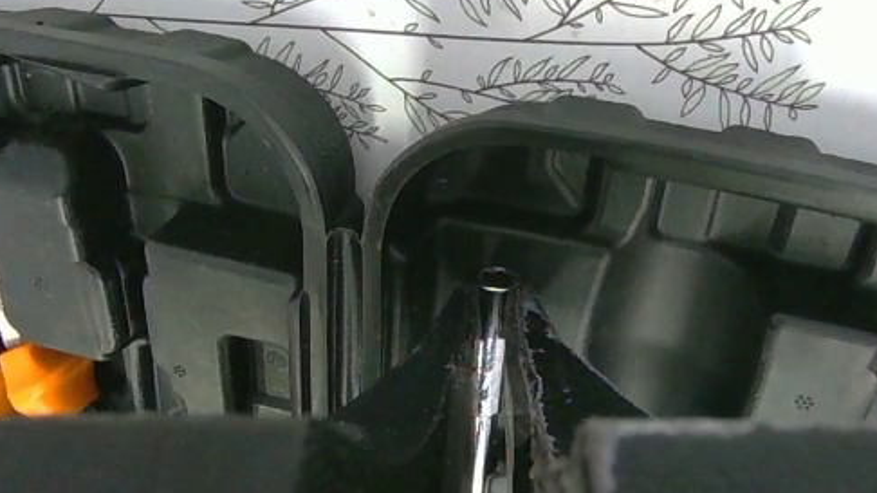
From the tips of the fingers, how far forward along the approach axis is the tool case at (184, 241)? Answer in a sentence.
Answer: Looking down the gripper's axis, the fingertips are behind the tool case by 0.4 inches.
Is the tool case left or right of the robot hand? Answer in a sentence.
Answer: Relative to my fingers, the tool case is on my left.
